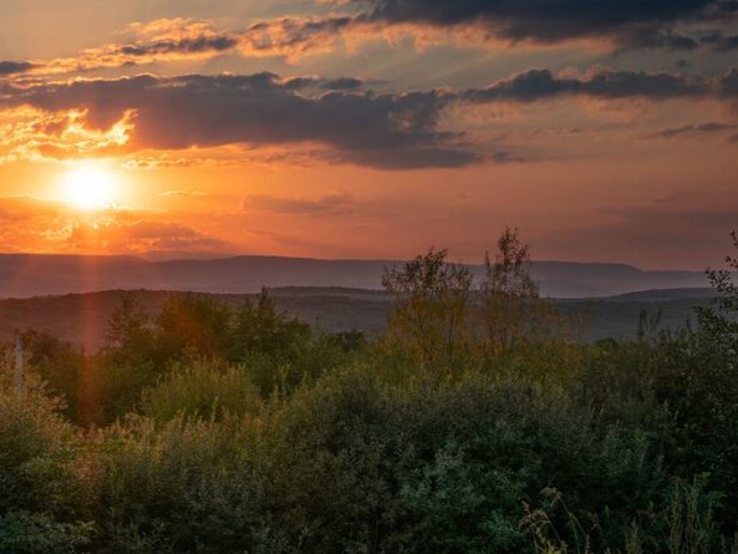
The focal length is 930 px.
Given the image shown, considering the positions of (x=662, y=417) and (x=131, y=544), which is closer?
(x=131, y=544)

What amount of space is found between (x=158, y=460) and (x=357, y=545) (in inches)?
95.3

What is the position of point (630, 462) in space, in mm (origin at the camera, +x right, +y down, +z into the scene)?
(3251, 2307, 11543)

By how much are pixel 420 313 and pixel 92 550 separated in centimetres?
1187

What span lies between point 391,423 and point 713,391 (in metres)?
4.82

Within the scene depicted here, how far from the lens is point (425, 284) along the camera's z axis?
21163mm

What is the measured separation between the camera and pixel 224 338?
90.6 ft

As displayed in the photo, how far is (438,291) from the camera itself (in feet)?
68.8

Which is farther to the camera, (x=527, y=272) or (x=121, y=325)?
(x=121, y=325)

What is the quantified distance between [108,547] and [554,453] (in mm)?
5305

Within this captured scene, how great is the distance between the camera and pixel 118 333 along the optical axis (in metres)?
30.5

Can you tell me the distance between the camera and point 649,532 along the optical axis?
436 inches

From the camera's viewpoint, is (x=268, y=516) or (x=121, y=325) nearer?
(x=268, y=516)

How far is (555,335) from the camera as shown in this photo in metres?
20.4

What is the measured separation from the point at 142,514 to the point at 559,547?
15.3 ft

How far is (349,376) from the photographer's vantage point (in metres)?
12.1

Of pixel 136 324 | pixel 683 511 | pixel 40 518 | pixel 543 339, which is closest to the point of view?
pixel 40 518

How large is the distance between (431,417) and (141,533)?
378cm

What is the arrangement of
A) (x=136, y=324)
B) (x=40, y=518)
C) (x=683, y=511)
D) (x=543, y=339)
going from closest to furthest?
1. (x=40, y=518)
2. (x=683, y=511)
3. (x=543, y=339)
4. (x=136, y=324)

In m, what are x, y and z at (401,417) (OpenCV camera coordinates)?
(0.41, 1.76, 11.68)

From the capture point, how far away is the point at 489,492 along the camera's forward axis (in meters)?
10.7

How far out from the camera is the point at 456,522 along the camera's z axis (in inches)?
416

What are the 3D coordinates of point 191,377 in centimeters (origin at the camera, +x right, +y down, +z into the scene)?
(-351, 199, 1852)
